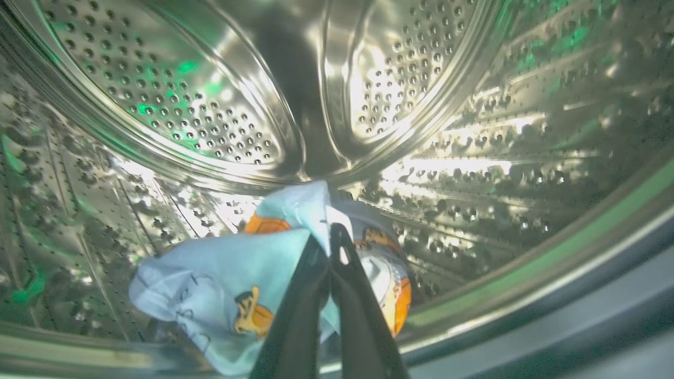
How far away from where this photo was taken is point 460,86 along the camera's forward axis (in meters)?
0.280

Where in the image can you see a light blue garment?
(210,284)

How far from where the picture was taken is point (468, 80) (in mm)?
275

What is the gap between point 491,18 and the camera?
0.245 meters

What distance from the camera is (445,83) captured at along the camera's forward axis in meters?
0.281

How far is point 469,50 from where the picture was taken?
26.5 cm
